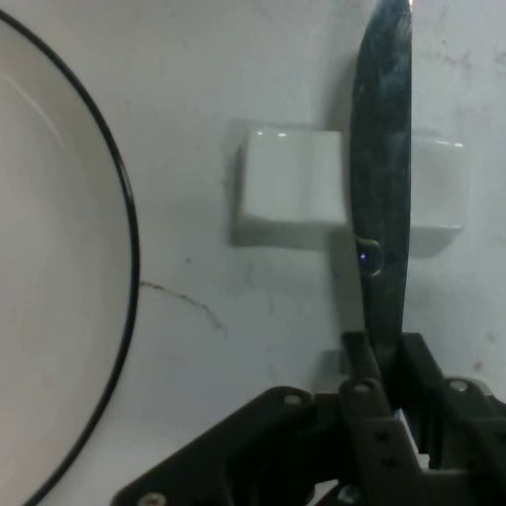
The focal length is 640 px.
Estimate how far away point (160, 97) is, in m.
0.213
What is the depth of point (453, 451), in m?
0.124
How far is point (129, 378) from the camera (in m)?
0.204
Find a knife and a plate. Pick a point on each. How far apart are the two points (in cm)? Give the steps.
Knife: pixel (380, 153), depth ≈ 19.3 cm
Plate: pixel (38, 231), depth ≈ 20.5 cm
Difference across the image ≈ 11.0 cm
Depth difference = 20.5 − 19.3 = 1.2 cm
Total distance = √(difference across the image² + depth difference²) = √(11.0² + 1.2²) = 11.1 cm
